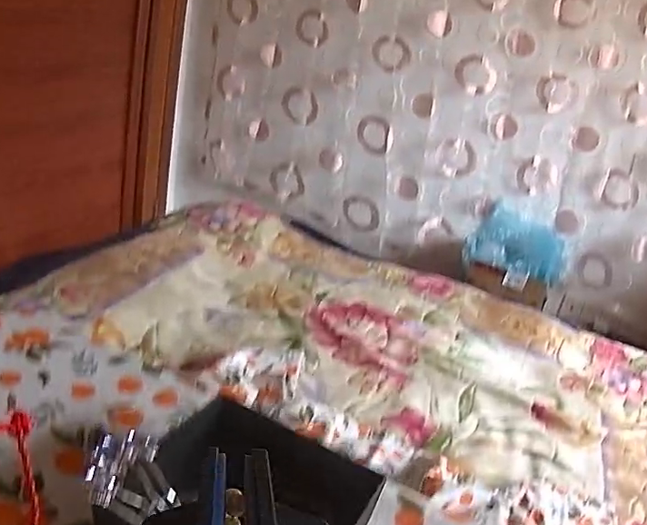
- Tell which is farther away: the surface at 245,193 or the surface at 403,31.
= surface at 245,193
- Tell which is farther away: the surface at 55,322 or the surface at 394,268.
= surface at 394,268
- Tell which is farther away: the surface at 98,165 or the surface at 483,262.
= surface at 483,262
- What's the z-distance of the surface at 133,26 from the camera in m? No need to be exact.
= 1.2
